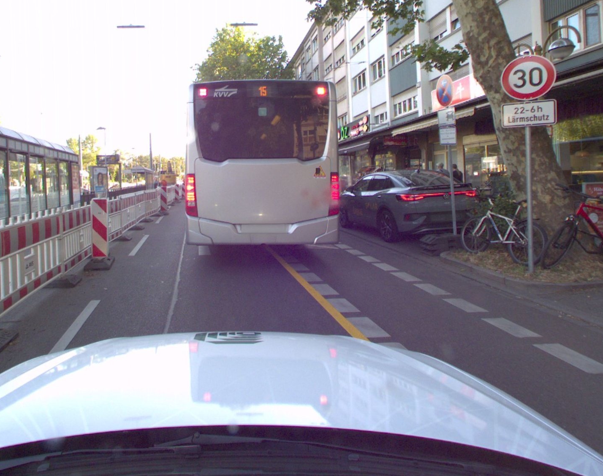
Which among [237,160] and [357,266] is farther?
[357,266]

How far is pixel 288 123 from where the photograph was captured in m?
6.46

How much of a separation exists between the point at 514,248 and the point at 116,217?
7988 millimetres

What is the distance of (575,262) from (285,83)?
16.0 ft

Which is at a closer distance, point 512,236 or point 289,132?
point 289,132

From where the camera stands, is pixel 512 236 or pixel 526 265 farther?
pixel 512 236

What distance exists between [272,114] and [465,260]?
3918mm

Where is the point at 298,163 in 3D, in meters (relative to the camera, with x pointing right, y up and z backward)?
(-0.07, 1.19, -6.58)

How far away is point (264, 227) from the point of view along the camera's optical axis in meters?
6.61

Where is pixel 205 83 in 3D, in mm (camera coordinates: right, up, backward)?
(-1532, 2438, -6190)

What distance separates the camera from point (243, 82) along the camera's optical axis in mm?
6370

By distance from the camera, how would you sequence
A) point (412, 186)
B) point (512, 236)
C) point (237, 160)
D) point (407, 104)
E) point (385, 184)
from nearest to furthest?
point (237, 160) < point (512, 236) < point (412, 186) < point (385, 184) < point (407, 104)

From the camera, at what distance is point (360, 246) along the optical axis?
9.47 meters

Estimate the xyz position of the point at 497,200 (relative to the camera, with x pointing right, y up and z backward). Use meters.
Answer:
(3.09, 0.66, -7.40)

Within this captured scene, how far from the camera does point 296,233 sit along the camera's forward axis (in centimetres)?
673

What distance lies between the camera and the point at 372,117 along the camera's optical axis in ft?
88.8

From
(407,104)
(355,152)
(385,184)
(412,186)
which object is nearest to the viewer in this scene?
(412,186)

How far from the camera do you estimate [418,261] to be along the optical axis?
8.02 m

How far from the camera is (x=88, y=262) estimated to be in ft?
21.6

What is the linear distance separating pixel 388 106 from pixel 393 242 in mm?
15979

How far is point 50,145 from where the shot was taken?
41.0 feet

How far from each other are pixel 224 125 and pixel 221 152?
0.44 m

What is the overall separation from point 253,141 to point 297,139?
0.70 metres
